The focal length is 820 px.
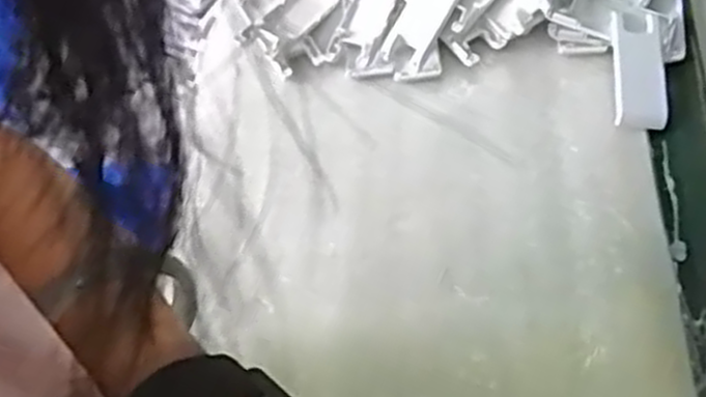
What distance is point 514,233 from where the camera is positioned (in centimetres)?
57.5

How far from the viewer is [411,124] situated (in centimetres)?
64.5

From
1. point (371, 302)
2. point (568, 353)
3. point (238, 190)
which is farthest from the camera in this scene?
point (238, 190)

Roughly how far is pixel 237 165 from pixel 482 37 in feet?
0.731

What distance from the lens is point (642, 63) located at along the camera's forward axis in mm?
615

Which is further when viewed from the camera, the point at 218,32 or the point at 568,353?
the point at 218,32

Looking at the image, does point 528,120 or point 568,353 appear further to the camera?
point 528,120

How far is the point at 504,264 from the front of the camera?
563 mm

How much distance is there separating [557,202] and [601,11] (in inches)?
6.75

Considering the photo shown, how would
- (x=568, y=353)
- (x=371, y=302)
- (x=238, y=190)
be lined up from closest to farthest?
(x=568, y=353), (x=371, y=302), (x=238, y=190)

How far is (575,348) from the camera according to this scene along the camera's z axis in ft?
1.704

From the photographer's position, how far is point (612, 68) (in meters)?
0.634

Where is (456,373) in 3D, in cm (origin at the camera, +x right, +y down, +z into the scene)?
(6.7, 11.2, 52.8)

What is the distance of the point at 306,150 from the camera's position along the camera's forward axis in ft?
2.150

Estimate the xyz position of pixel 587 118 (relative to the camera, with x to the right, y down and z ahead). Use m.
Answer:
(0.181, -0.062, 0.616)

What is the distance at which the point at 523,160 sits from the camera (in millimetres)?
607

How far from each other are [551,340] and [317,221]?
7.76 inches

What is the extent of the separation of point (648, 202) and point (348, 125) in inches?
9.47

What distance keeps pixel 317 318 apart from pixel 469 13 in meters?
0.275

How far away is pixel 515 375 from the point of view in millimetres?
519

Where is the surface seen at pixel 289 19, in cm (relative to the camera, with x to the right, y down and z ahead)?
(-5.3, -15.2, 70.3)

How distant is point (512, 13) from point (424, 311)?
256 mm

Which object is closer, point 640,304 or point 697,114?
point 640,304
